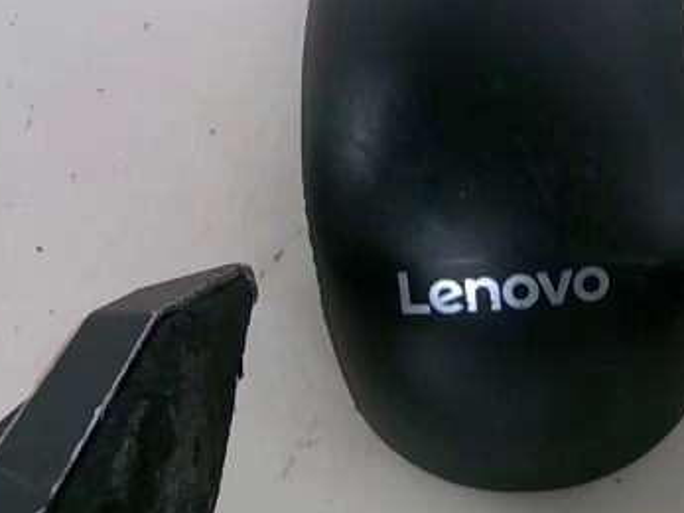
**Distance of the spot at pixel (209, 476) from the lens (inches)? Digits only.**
3.4

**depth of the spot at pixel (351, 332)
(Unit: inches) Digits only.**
4.2

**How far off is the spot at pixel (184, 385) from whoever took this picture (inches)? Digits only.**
3.1

